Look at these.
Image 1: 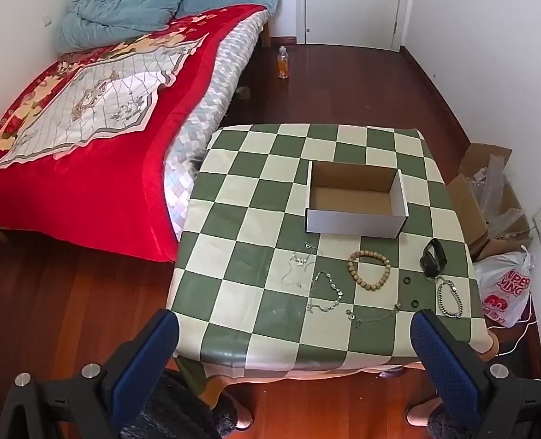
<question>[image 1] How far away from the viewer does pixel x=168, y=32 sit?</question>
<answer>about 1345 mm</answer>
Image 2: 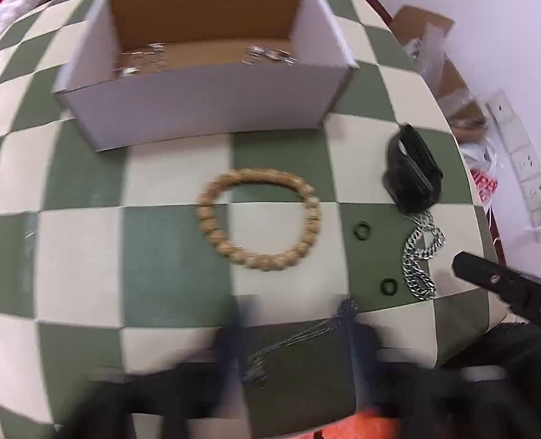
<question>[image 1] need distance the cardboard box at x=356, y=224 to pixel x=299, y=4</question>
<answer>about 2207 mm</answer>
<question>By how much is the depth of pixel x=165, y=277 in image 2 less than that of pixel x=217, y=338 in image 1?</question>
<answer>260 mm</answer>
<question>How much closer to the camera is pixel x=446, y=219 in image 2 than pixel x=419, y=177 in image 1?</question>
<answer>377 mm</answer>
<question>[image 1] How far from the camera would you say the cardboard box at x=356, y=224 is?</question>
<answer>about 471 mm</answer>
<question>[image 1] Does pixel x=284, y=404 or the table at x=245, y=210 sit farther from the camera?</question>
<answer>pixel x=284, y=404</answer>
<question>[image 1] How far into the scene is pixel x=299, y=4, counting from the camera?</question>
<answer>about 1806 mm</answer>
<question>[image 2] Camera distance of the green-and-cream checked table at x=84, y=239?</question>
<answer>about 147 mm</answer>
